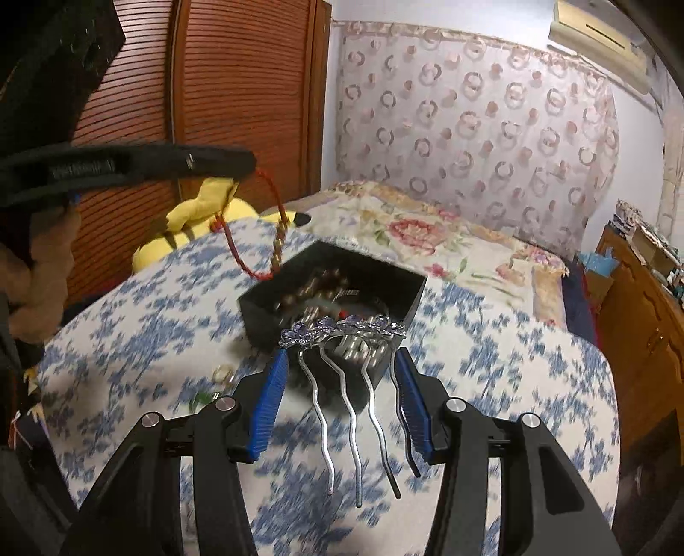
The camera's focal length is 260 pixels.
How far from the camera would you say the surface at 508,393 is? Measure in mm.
Around 202 mm

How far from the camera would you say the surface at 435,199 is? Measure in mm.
Around 1923 mm

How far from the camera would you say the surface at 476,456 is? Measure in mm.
Around 53 mm

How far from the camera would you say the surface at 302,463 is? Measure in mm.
Around 157 mm

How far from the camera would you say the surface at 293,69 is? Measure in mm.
Around 890 mm

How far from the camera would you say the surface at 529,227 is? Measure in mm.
Around 1590 mm

